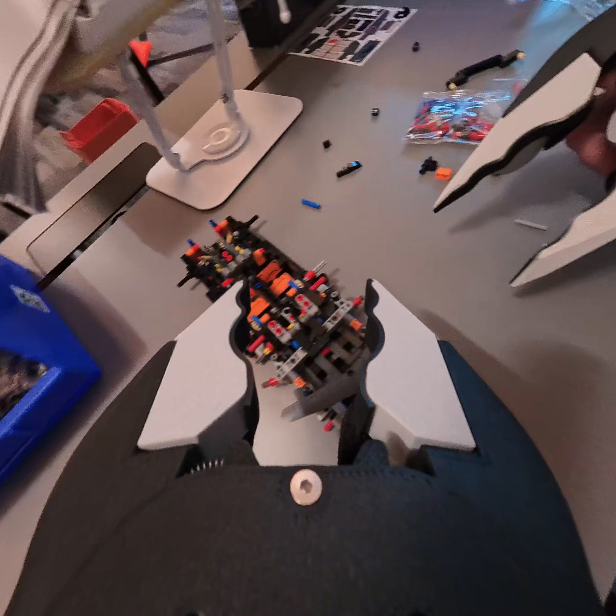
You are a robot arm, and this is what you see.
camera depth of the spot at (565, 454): 16.9 centimeters
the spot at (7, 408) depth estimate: 25.5 centimeters
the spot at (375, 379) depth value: 7.6 centimeters
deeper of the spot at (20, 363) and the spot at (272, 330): the spot at (20, 363)
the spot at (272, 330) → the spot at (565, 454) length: 21.6 centimeters
